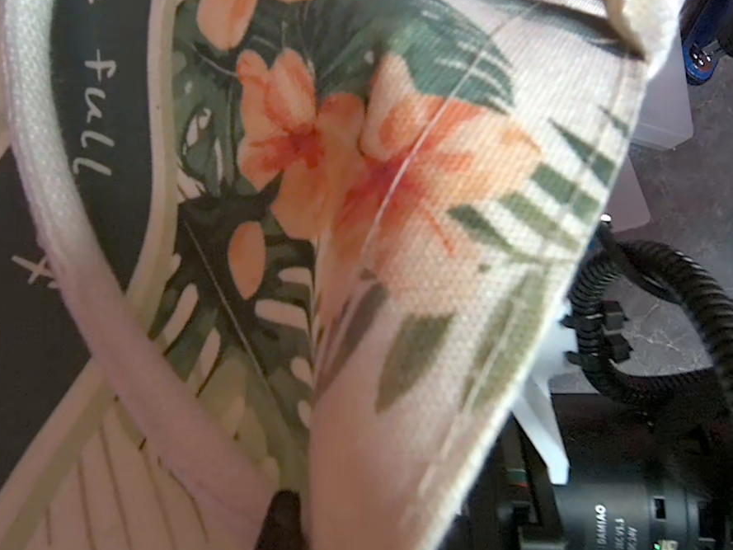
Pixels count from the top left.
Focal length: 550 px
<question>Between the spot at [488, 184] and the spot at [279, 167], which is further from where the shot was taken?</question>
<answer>the spot at [279, 167]</answer>
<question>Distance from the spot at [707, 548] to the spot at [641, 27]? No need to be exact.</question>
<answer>18 cm</answer>
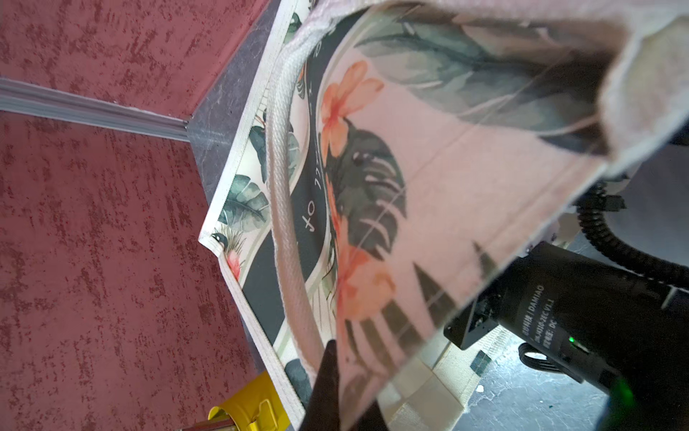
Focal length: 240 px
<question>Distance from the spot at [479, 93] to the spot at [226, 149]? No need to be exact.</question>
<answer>52 cm</answer>
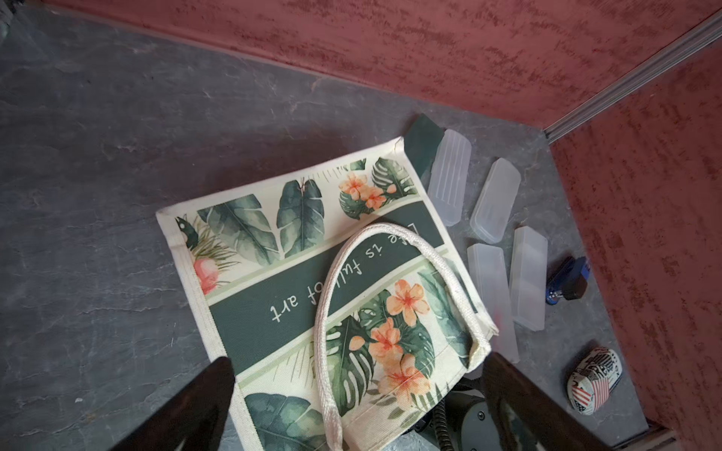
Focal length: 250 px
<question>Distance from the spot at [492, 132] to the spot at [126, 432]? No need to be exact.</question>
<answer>84 cm</answer>
